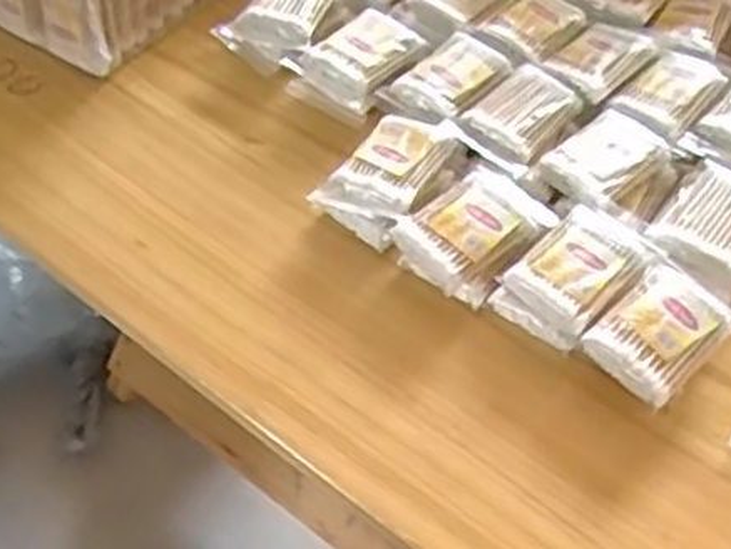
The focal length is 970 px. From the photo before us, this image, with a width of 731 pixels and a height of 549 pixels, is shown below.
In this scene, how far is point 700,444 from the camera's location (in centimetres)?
53.3

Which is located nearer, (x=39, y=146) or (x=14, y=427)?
(x=39, y=146)

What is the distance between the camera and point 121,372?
1.097 m

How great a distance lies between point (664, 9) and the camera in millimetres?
722

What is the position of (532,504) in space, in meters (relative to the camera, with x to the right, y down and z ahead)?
(0.089, 0.122, 0.511)

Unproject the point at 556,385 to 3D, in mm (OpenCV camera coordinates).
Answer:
(111, 65, 560)

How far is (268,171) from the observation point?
0.672 metres

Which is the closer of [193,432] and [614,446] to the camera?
[614,446]

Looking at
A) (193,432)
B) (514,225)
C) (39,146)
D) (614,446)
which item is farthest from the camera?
(193,432)

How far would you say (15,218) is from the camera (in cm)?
63.7

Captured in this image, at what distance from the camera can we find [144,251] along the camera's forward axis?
0.613m

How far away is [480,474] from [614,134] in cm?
25.5

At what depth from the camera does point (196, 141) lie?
689mm

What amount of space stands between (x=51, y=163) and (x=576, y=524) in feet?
1.384

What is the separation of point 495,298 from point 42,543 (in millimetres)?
720

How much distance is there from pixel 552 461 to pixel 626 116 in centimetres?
25.6

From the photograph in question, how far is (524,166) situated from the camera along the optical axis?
0.634 metres

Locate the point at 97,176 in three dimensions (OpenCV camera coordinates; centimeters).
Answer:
(-18.2, -6.6, 66.6)

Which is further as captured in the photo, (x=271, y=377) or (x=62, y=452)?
(x=62, y=452)

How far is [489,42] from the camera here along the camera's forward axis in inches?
27.49

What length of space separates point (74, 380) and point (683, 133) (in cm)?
75.0

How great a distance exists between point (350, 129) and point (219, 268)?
15.0 cm

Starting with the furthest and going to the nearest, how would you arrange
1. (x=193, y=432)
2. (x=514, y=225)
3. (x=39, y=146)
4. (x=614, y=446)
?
(x=193, y=432) → (x=39, y=146) → (x=514, y=225) → (x=614, y=446)
